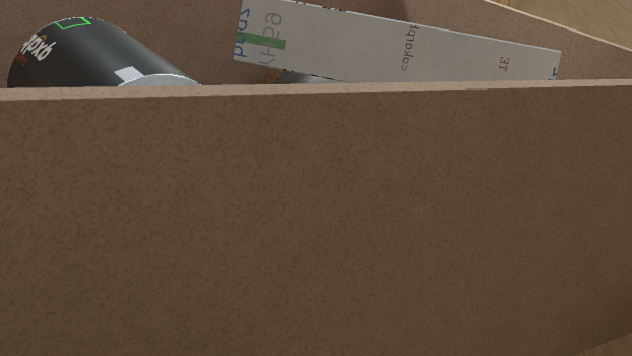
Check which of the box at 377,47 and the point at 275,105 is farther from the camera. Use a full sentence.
In this photo, of the box at 377,47 and the point at 275,105, the more distant one is the box at 377,47.

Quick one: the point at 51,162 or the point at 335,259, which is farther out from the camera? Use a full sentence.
From the camera's viewpoint, the farther of the point at 335,259 and the point at 51,162 is the point at 335,259.

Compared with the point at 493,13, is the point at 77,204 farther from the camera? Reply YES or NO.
NO.

